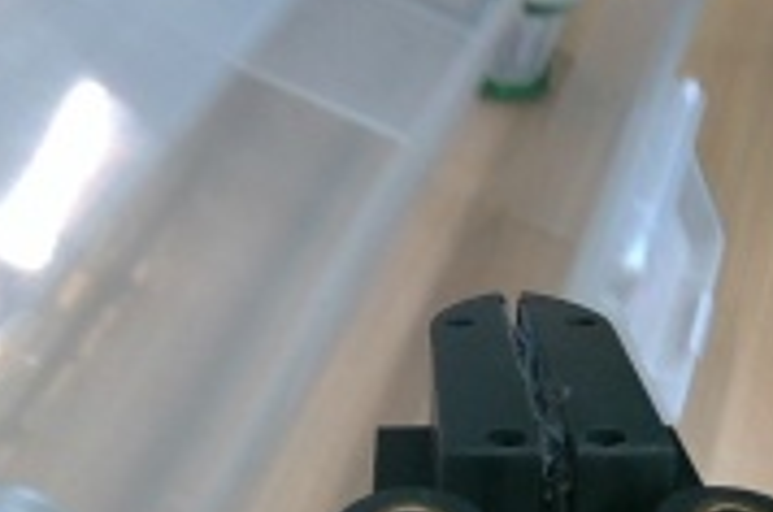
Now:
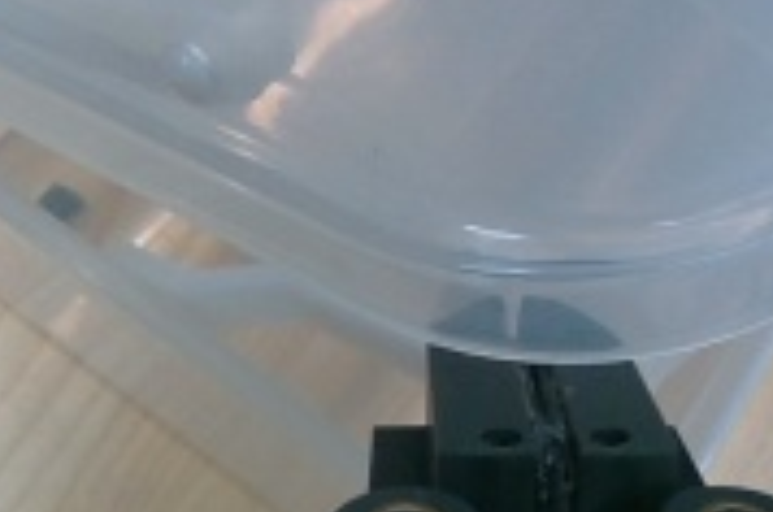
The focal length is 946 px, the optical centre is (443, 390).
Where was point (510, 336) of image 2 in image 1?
moved
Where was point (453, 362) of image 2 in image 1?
on the gripper
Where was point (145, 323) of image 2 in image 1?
out of view
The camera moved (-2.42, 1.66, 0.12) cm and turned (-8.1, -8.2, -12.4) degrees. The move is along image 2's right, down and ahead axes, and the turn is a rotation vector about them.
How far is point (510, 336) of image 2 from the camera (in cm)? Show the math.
In image 1: it moved, so can't triangulate
Depth ~ 10.7 cm
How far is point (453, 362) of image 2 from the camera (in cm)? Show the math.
In image 1: it moves with the camera, so can't triangulate
Depth ~ 10.6 cm
